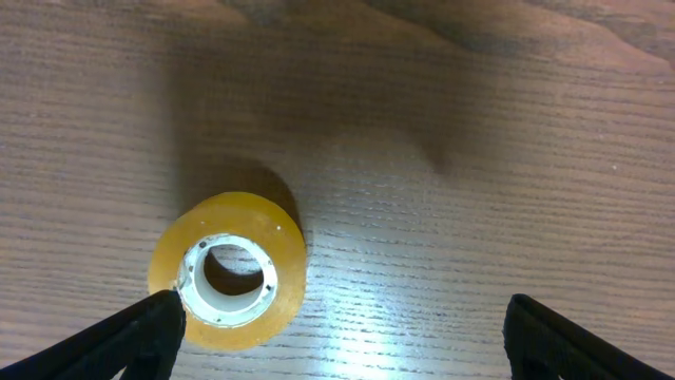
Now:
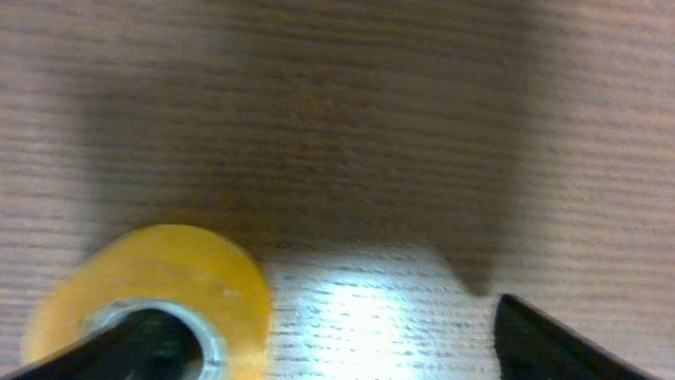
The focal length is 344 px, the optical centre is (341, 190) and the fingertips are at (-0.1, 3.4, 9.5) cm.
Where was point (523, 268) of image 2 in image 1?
[484, 274]
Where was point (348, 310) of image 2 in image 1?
[359, 302]
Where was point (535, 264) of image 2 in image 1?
[492, 272]
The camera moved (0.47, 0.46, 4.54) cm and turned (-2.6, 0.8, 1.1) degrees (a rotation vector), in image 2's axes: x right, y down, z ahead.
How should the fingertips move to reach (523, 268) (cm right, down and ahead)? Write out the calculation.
In image 1: (484, 274)
Lens distortion: small
Corrected for the turn = (484, 274) rotated by (2.6, -0.8, -1.1) degrees = (478, 255)
Shift in x = 478 − 523 = -45 px
Pixels from centre = 478 − 341 = 137 px
Depth = (focal length × move right − pixels from centre × move ahead) / shift = (344 × 0.47 − 137 × 4.54) / (-45) = (161.68 − 621.98) / (-45) = -460.3 / (-45) = 10.2 cm
Right of the camera = (x − centre x) × depth / focal length = (523 − 341) × 10.2 / 344 = 5.4 cm
Down from the camera = (y − centre y) × depth / focal length = (268 − 190) × 10.2 / 344 = 2.3 cm
Offset = (right, down, depth) − fingertips = (5.4, 2.3, 10.2) − (-0.1, 3.4, 9.5) = (5.5, -1.1, 0.7) cm
Between the fingers? no
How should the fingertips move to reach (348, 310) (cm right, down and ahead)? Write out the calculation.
In image 1: (359, 302)
Lens distortion: small
Corrected for the turn = (359, 302) rotated by (2.6, -0.8, -1.1) degrees = (356, 285)
Shift in y = 285 − 310 = -25 px
Pixels from centre = 285 − 190 = 95 px
Depth = (focal length × move down − pixels from centre × move ahead) / shift = (344 × 0.46 − 95 × 4.54) / (-25) = (158.24 − 431.3) / (-25) = -273.06 / (-25) = 10.9 cm
Right of the camera = (x − centre x) × depth / focal length = (348 − 341) × 10.9 / 344 = 0.2 cm
Down from the camera = (y − centre y) × depth / focal length = (310 − 190) × 10.9 / 344 = 3.8 cm
Offset = (right, down, depth) − fingertips = (0.2, 3.8, 10.9) − (-0.1, 3.4, 9.5) = (0.3, 0.4, 1.4) cm
Between the fingers? maybe
